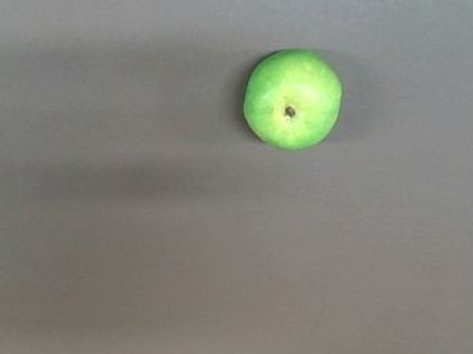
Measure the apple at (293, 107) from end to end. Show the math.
Physical size: about 7.7 cm
Edge pixels: (293, 50), (293, 149)
Apparent size = 149 - 50 = 99 px
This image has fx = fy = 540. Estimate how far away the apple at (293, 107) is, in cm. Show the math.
Depth = focal length * physical size / apparent size = 540 * 7.7 / 99 = 42.0 cm
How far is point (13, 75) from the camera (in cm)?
46.9
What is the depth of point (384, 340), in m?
0.552
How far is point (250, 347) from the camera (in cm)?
56.3
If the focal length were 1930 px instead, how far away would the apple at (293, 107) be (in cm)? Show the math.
Depth = focal length * physical size / apparent size = 1930 * 7.7 / 99 = 150.1 cm
